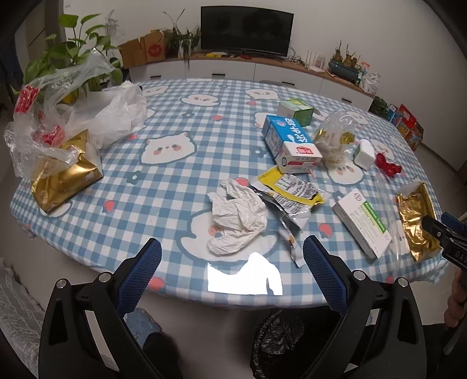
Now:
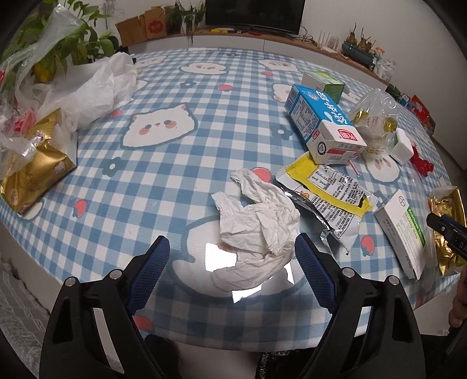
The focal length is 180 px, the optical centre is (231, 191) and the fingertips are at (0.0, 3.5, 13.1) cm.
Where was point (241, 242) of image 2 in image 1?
[226, 222]
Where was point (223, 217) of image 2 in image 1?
[214, 205]
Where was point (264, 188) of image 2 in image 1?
[241, 189]
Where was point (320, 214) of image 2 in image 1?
[279, 205]
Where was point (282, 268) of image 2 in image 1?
[253, 239]
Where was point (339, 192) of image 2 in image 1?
[297, 192]
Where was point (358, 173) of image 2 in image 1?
[315, 178]
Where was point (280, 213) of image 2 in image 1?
[251, 204]
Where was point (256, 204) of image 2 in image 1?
[236, 199]
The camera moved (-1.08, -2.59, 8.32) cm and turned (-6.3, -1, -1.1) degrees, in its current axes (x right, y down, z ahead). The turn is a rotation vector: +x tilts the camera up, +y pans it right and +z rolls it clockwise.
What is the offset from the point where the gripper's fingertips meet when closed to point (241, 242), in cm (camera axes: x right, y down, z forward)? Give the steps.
Match in image 1: (226, 222)
Lens distortion: small
Corrected for the turn = (226, 222) rotated by (6.3, 1, 1.1) degrees = (229, 202)
Parallax in y = 202 − 242 = -40 px
Pixels from centre = 202 − 191 = 11 px
Depth = (focal length × move down − pixels from centre × move ahead) / parallax = (180 × (-2.59) − 11 × 8.32) / (-40) = (-466.2 − 91.52) / (-40) = -557.72 / (-40) = 13.9 cm
Right of the camera ≈ 0.8 cm
Down from the camera ≈ 4.1 cm
Offset = (right, down, depth) − fingertips = (0.8, 4.1, 13.9) − (0.0, 3.5, 13.1) = (0.8, 0.6, 0.8) cm
Between the fingers? maybe
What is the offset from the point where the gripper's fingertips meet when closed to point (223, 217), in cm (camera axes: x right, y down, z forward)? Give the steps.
Match in image 1: (214, 205)
Lens distortion: small
Corrected for the turn = (214, 205) rotated by (6.3, 1, 1.1) degrees = (217, 185)
Parallax in y = 185 − 217 = -32 px
Pixels from centre = 185 − 191 = -6 px
Depth = (focal length × move down − pixels from centre × move ahead) / parallax = (180 × (-2.59) − (-6) × 8.32) / (-32) = (-466.2 − (-49.92)) / (-32) = -416.28 / (-32) = 13.0 cm
Right of the camera = (x − centre x) × depth / focal length = (223 − 231) × 13.0 / 180 = -0.6 cm
Down from the camera = (y − centre y) × depth / focal length = (217 − 191) × 13.0 / 180 = 1.9 cm
Offset = (right, down, depth) − fingertips = (-0.6, 1.9, 13.0) − (0.0, 3.5, 13.1) = (-0.6, -1.6, -0.1) cm
Between the fingers? maybe
